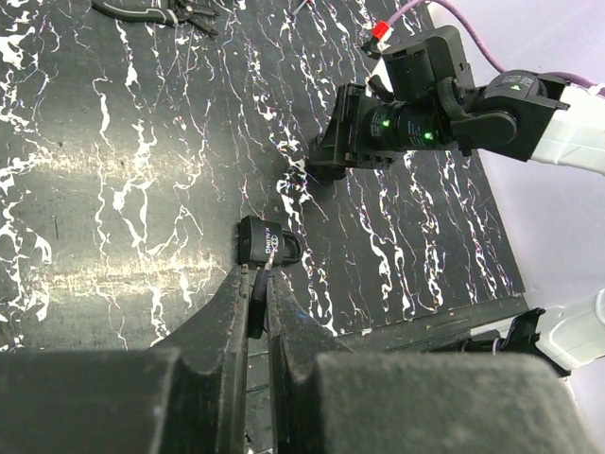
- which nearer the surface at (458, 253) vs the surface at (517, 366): the surface at (517, 366)
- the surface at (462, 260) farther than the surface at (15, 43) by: 13.5 in
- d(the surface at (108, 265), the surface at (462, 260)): 23.3 in
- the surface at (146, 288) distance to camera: 16.1 in
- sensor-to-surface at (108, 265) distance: 15.4 in
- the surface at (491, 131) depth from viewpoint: 15.5 in
